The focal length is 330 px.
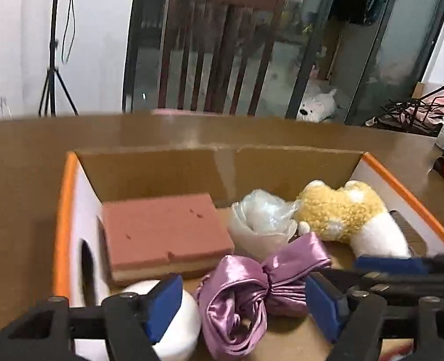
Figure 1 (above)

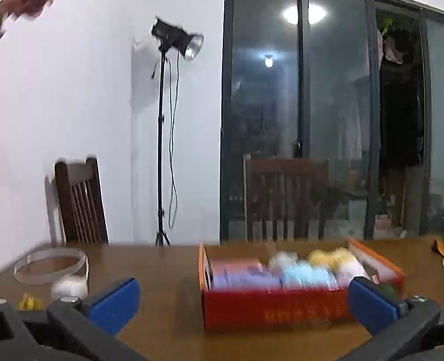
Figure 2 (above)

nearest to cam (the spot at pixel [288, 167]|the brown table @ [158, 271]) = brown table @ [158, 271]
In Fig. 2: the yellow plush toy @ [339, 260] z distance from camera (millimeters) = 602
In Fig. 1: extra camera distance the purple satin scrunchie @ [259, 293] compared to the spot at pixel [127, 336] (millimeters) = 139
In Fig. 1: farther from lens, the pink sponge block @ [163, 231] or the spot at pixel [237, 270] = pink sponge block @ [163, 231]
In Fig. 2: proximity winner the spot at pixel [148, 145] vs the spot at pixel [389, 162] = spot at pixel [148, 145]
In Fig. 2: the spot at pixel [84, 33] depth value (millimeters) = 1149
